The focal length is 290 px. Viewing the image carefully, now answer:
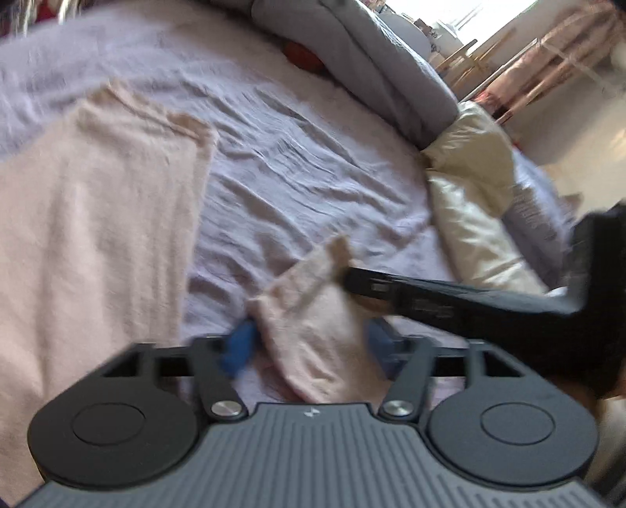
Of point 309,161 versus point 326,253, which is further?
point 309,161

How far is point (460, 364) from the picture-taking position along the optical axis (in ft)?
0.28

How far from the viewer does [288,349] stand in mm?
137

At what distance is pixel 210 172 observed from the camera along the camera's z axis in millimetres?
168

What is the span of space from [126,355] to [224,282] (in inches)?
2.51

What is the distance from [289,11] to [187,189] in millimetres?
448

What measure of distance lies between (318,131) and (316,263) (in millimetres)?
180

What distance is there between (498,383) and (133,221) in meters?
0.15

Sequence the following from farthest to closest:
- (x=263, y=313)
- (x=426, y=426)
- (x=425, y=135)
(x=425, y=135)
(x=263, y=313)
(x=426, y=426)

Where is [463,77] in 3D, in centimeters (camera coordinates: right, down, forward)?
(99.1, -118.4, 151.0)

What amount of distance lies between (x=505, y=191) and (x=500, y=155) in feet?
0.29

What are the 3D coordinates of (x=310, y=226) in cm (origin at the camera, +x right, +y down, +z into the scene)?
(-0.3, -2.0, 20.2)

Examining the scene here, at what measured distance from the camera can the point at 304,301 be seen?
16.1cm

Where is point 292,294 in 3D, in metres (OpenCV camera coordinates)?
(-0.013, 0.022, 0.158)

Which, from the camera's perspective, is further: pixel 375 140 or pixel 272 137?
pixel 375 140

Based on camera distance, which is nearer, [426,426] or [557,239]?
[426,426]

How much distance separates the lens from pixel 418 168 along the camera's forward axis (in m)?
0.47

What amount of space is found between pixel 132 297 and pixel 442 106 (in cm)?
62.1

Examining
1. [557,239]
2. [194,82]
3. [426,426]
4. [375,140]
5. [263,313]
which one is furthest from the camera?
[557,239]

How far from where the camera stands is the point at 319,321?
0.524 feet

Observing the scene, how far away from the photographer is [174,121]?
16.8 cm

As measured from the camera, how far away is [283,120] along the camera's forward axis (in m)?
0.26

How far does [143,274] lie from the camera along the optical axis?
0.11 metres
